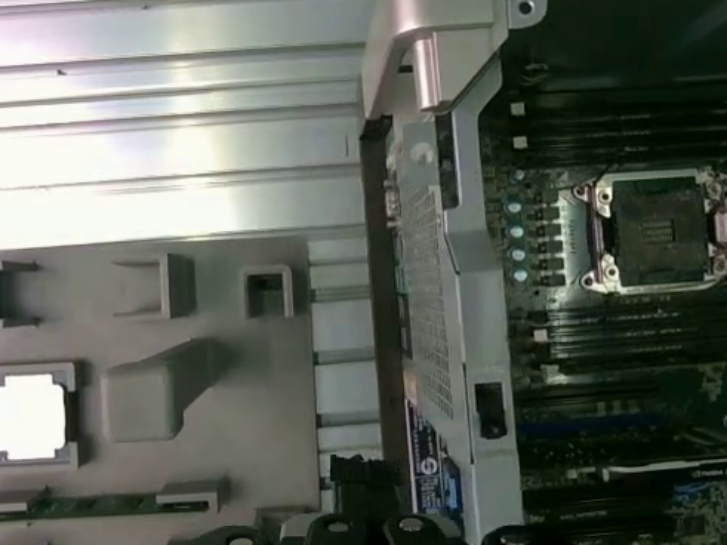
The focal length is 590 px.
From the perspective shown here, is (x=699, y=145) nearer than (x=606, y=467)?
No

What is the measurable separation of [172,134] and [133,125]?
2.6 cm

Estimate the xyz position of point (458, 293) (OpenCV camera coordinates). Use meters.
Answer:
(0.033, 0.008, 0.211)

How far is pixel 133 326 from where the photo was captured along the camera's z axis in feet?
1.176

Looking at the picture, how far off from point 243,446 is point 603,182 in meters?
0.278

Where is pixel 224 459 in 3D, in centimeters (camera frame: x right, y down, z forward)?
(-8.7, 11.7, 36.3)

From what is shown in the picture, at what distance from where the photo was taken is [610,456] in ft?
1.001

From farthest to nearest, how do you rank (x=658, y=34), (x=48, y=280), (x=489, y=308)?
(x=48, y=280), (x=658, y=34), (x=489, y=308)

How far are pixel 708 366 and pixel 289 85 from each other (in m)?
0.318

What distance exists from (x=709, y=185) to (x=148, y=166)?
1.158 ft

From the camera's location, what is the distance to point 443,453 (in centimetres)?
25.7

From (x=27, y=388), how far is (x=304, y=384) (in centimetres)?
16.7

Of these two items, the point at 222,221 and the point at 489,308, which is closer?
the point at 489,308

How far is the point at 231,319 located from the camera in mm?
365

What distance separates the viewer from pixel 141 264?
34.1 centimetres

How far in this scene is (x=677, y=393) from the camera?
373 mm

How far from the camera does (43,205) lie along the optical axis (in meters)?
0.361

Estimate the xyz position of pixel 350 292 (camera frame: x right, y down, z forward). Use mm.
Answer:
(-9, 13, 377)

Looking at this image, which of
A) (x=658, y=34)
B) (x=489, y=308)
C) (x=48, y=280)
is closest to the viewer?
(x=489, y=308)

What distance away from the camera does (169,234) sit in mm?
367

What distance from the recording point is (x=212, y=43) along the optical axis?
0.372m

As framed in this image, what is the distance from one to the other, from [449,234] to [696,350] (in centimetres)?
23.7

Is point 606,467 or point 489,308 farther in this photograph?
point 606,467
